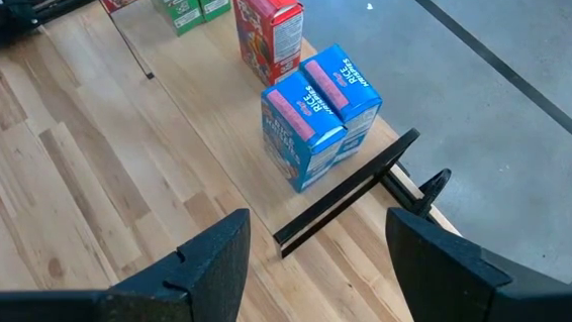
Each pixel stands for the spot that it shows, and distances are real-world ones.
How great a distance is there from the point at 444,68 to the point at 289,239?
5.384 feet

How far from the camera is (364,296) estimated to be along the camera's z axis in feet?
1.55

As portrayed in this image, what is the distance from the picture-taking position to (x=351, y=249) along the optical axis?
1.631 feet

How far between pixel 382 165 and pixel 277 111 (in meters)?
0.14

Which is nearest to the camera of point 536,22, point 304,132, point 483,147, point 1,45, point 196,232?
point 304,132

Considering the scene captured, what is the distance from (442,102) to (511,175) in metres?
0.45

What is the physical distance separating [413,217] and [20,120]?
68.9 centimetres

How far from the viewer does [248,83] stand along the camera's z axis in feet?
1.41

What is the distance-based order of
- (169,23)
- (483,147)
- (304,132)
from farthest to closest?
(483,147) > (169,23) > (304,132)

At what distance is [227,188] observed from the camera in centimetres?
52.9

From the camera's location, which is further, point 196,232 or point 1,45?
point 1,45

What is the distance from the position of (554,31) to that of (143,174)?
7.273ft

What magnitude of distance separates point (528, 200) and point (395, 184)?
4.107 ft

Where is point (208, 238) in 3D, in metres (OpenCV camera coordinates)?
(-0.019, 0.019, 0.082)

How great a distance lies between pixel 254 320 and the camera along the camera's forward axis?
18.04 inches

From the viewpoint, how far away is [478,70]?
1.66m

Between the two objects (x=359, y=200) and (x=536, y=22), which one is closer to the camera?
(x=359, y=200)

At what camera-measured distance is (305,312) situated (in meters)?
0.46

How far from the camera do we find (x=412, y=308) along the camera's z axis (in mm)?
87

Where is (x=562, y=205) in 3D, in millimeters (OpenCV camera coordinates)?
(1207, 194, 1395)

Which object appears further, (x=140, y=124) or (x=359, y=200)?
(x=140, y=124)

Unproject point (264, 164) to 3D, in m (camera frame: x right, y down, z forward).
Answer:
(-0.025, 0.004, 0.388)

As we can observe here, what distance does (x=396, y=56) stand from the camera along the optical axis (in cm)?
168.4
